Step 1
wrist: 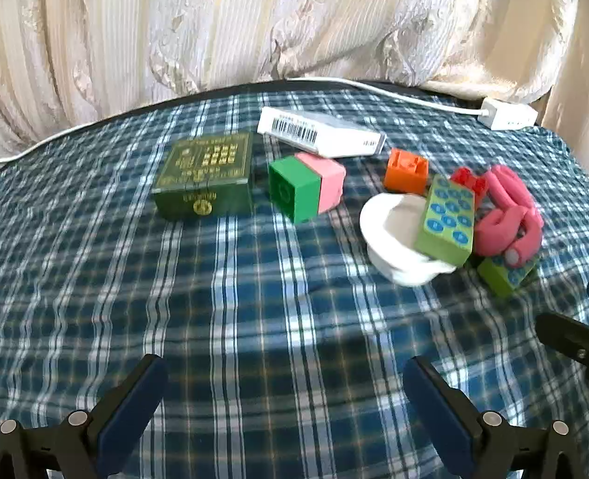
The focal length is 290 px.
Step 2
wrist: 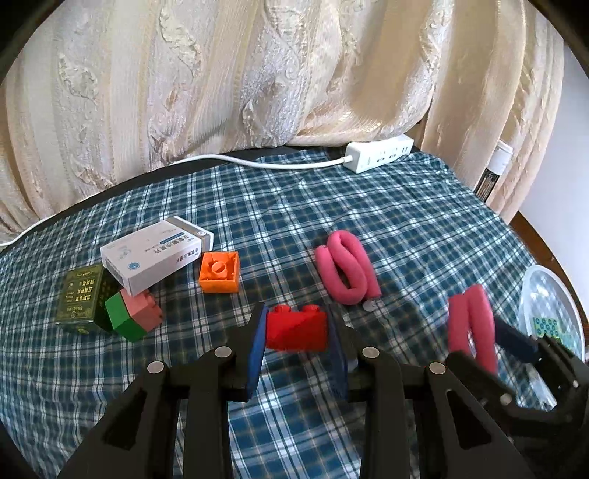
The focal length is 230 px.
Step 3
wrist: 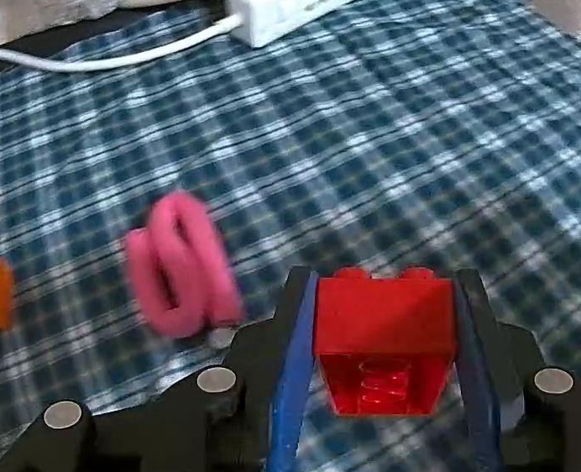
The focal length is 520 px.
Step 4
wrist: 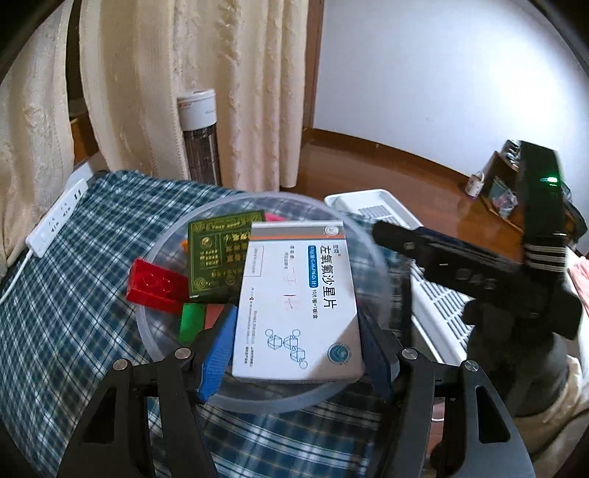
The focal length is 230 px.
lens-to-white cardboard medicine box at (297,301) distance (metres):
0.11
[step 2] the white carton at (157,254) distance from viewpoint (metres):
0.17
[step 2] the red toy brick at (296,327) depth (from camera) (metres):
0.11
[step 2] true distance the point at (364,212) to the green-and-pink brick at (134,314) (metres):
0.27
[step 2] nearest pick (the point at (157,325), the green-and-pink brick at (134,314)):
green-and-pink brick at (134,314)
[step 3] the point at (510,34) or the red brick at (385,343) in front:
red brick at (385,343)
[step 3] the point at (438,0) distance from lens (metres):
0.41
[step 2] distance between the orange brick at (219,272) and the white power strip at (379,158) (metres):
0.32
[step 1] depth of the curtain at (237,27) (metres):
0.30
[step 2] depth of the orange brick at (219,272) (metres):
0.18
